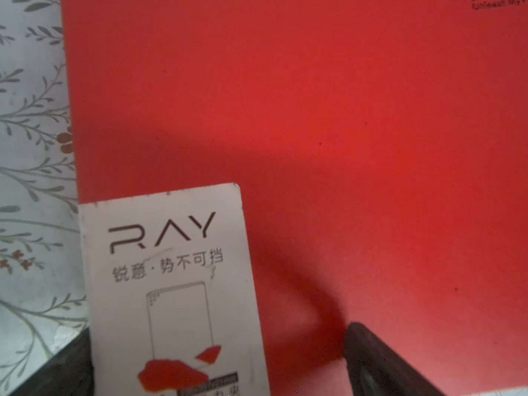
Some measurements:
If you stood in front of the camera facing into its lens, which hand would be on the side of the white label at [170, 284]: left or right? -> right
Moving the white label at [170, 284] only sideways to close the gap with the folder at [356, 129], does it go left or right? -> right
